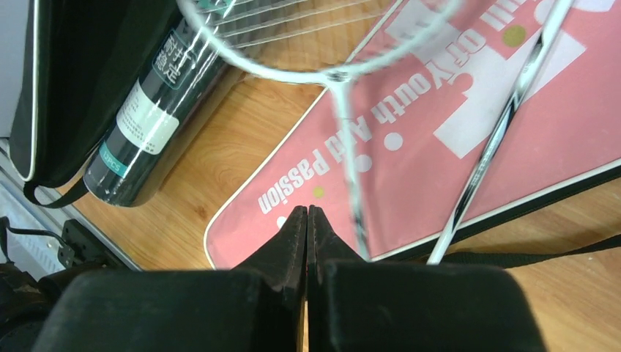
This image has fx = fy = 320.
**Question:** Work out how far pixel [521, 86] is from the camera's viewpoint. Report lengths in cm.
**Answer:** Looks like 17.7cm.

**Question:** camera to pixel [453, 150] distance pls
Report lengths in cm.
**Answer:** Around 19.3cm.

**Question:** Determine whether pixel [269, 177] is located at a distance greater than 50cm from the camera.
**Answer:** No.

